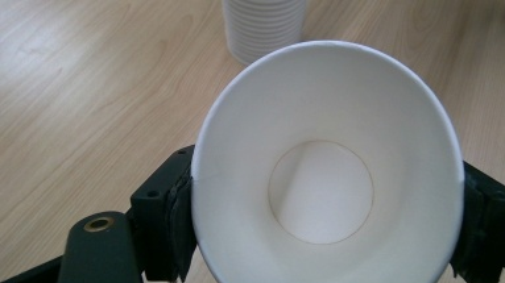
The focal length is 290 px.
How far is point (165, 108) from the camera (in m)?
0.249
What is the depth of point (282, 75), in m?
0.090
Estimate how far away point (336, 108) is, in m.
0.103
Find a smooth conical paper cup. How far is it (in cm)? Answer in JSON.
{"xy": [326, 191], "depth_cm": 12.5}
